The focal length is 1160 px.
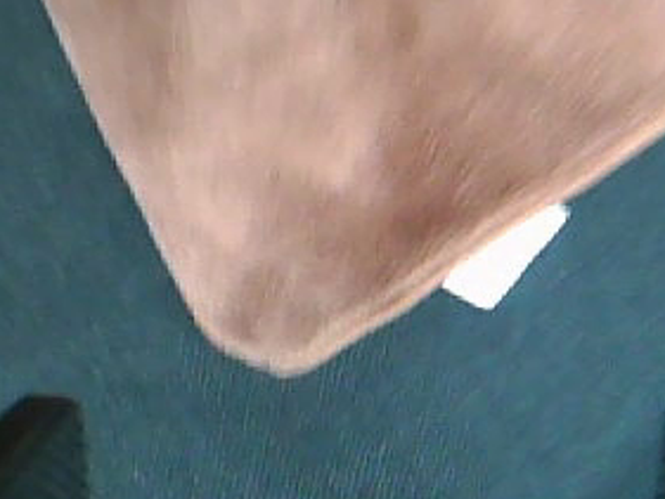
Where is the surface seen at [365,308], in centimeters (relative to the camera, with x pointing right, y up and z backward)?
(0.8, -1.4, -27.0)

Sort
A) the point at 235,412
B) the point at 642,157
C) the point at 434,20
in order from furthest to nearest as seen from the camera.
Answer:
the point at 235,412, the point at 642,157, the point at 434,20

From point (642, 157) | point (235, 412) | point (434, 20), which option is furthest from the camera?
point (235, 412)

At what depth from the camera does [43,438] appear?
0.348 feet

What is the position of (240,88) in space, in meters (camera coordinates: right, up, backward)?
(-0.020, 0.035, -0.249)

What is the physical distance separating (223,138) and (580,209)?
0.279 feet

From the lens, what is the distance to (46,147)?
25.6 cm

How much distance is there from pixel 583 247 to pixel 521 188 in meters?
0.025

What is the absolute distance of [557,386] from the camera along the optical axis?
0.292 metres

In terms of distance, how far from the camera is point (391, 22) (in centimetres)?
24.5

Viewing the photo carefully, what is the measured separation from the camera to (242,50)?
0.806 ft

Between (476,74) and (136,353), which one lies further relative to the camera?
(136,353)

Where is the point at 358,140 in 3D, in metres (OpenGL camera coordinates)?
(0.006, 0.024, -0.255)

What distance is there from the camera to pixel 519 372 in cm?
28.9

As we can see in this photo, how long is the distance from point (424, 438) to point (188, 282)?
7.4 centimetres

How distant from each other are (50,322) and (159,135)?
0.054 meters

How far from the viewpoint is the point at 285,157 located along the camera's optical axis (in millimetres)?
256

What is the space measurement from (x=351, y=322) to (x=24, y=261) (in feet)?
0.247

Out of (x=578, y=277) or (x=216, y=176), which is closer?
(x=216, y=176)

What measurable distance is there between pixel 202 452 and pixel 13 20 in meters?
0.115

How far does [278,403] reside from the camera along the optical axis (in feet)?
0.945

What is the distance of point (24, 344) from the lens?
0.276 metres

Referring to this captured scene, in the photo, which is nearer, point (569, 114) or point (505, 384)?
point (569, 114)
